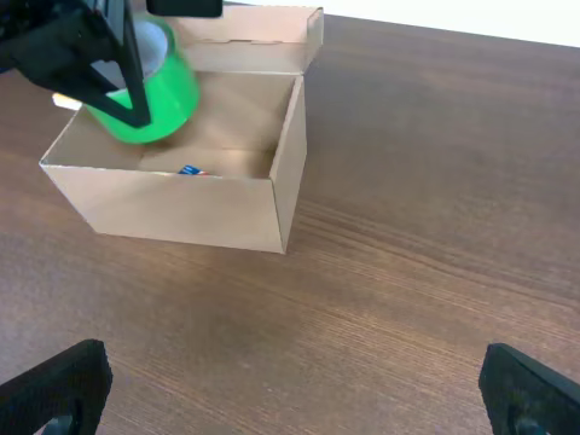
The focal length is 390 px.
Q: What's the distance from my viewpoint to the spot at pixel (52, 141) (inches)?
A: 19.1 inches
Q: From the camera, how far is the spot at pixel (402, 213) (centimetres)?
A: 37.9 centimetres
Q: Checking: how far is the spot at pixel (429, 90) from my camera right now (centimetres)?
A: 49.5 centimetres
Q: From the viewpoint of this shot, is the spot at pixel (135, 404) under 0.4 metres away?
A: Yep
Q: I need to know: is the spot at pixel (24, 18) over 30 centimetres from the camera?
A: Nope
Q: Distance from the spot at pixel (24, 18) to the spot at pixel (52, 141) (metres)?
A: 0.323 metres
